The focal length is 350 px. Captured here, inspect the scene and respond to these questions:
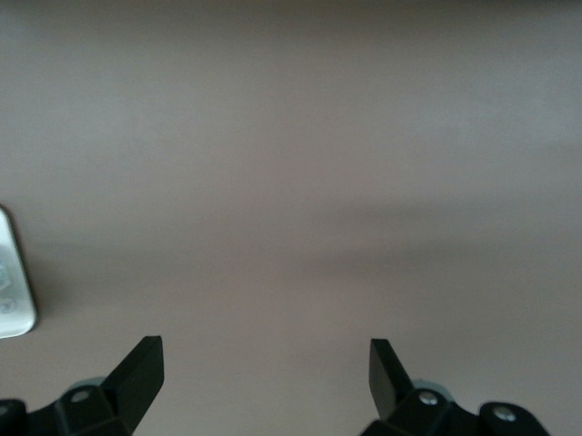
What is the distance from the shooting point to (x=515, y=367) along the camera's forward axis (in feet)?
2.113

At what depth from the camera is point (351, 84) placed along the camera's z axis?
0.536m

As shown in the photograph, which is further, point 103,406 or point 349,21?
point 349,21

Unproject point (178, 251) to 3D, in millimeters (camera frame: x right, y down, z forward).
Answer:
(-184, 51, 566)

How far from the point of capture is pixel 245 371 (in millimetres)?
611

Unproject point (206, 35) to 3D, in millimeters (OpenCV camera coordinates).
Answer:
(-126, -269, 511)

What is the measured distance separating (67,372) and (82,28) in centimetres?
54.9

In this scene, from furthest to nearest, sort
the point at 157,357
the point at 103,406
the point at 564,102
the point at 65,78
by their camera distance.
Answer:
1. the point at 564,102
2. the point at 65,78
3. the point at 157,357
4. the point at 103,406

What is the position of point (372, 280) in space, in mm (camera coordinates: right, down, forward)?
(134, 103, 595)

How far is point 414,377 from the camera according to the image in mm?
634

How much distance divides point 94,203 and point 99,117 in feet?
0.432

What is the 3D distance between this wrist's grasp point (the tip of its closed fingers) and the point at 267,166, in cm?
41.3

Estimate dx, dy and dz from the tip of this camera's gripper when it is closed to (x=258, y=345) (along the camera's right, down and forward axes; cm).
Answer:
(-4.9, 15.8, 44.0)

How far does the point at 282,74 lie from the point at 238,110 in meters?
0.084

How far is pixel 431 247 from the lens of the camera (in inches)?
23.28

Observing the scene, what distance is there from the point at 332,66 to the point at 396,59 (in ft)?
0.328

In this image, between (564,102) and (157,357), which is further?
(564,102)

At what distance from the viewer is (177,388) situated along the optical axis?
1.999 feet

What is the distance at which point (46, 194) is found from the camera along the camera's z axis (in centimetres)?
53.7

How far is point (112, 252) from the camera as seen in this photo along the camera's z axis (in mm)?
559

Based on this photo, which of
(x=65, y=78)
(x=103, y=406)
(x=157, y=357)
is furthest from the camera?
(x=65, y=78)

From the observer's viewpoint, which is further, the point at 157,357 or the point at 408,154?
the point at 408,154

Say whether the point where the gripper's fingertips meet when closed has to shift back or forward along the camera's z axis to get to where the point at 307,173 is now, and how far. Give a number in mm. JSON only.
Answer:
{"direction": "forward", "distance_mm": 392}

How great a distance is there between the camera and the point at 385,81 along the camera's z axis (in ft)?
1.766

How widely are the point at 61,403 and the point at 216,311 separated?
19.81 inches

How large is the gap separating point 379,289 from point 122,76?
0.524 m

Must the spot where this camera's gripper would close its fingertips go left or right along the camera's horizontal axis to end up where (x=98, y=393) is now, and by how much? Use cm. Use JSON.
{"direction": "left", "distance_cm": 4.7}
